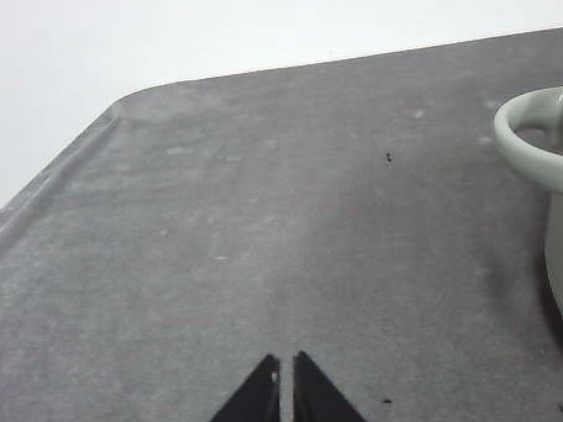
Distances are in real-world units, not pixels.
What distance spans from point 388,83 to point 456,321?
1.275ft

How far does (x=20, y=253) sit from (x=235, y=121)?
0.883ft

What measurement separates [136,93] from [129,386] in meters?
0.564

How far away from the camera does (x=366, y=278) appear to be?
343mm

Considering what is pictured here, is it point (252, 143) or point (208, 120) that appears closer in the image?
point (252, 143)

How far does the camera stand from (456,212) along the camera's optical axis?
0.386 m

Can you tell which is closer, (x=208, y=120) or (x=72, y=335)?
(x=72, y=335)

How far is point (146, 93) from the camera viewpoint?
792mm

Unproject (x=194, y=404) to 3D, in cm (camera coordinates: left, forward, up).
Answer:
(4.5, 28.4, -9.9)

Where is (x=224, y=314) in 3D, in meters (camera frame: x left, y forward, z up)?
(0.035, 0.340, -0.063)

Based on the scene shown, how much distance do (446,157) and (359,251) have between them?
13.9cm

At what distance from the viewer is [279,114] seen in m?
0.617

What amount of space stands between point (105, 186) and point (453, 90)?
35.7 cm

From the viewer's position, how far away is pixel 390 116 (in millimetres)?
548

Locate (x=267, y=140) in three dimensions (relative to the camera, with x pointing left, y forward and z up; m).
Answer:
(0.014, 0.559, 0.070)

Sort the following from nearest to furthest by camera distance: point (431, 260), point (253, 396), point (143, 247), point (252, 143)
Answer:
point (253, 396), point (431, 260), point (143, 247), point (252, 143)

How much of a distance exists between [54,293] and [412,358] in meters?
0.253

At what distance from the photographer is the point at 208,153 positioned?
1.825 ft

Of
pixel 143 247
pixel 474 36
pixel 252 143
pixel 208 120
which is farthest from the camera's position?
pixel 474 36

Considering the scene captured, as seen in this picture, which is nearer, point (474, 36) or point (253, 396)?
point (253, 396)

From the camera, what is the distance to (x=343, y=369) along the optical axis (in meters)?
0.284

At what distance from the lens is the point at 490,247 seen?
34.6cm

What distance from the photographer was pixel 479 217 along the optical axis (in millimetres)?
376
